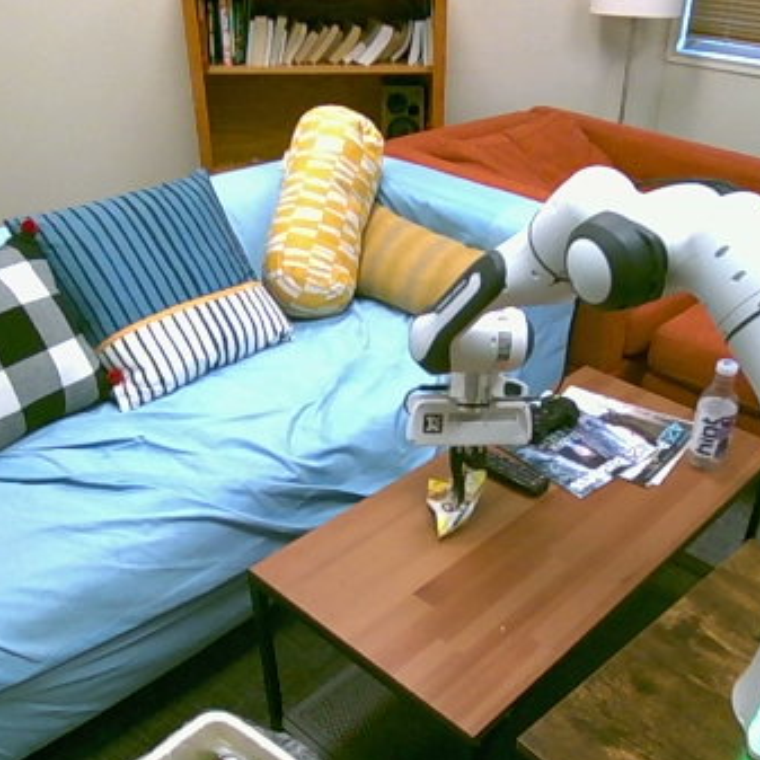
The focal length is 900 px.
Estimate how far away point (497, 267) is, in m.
1.111
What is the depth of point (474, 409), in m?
1.395
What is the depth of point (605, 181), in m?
0.990
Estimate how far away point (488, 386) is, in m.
1.381
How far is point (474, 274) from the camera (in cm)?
114.8
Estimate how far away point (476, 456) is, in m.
1.438
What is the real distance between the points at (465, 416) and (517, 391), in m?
0.090
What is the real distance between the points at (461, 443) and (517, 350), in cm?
20.2
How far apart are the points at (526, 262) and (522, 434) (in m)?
0.395
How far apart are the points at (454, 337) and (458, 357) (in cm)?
4.8
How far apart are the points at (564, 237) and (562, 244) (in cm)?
0.9
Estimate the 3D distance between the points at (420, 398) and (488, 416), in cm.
11.2
